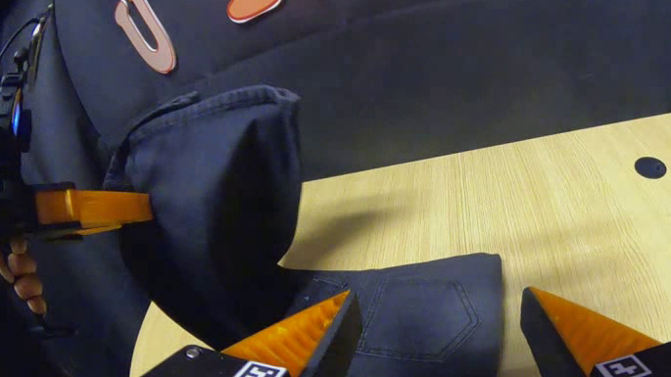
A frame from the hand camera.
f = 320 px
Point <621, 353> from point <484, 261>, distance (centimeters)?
26 cm.

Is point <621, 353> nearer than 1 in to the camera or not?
Nope.

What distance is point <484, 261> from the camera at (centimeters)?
30 cm.

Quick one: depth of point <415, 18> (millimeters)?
356 mm.

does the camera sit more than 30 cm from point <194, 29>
Yep.

